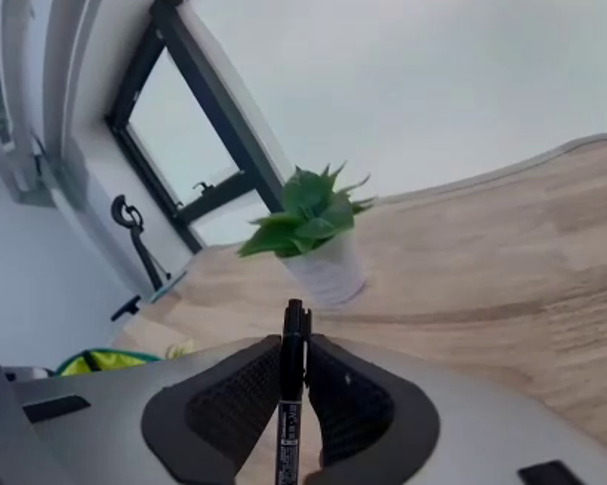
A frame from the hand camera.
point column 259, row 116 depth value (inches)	32.7
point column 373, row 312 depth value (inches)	10.0
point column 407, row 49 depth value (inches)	19.7
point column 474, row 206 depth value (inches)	11.6
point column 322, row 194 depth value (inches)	10.2
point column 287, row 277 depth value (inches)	16.4
